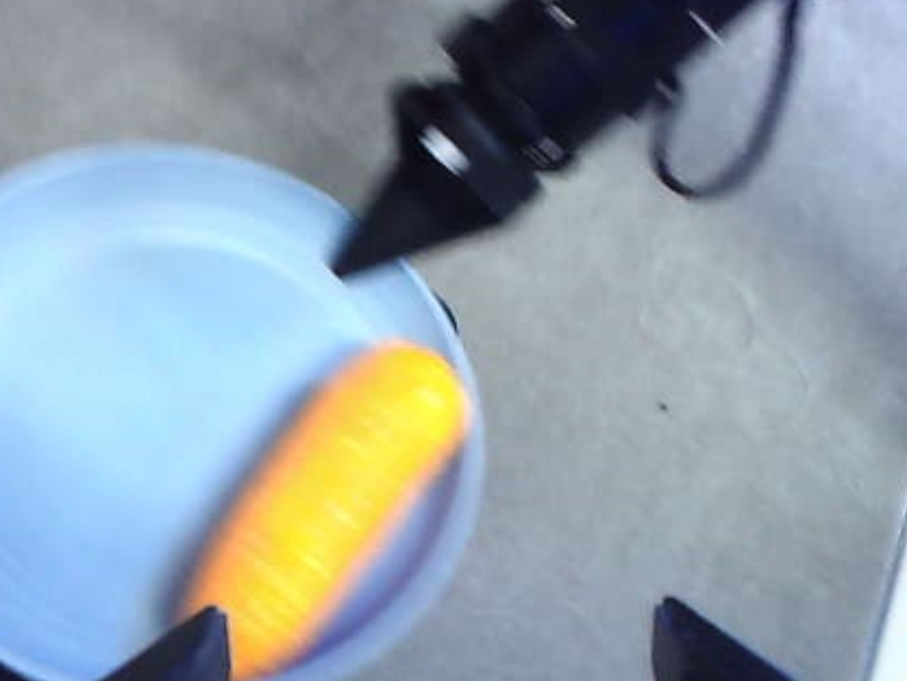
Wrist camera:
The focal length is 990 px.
> If the camera had to dodge the plate seen at (x=61, y=370), which way should it dodge, left or right?
right
> If the plate seen at (x=61, y=370) were pushed to the left in the image, would it end up nearer the photo's centre?
no
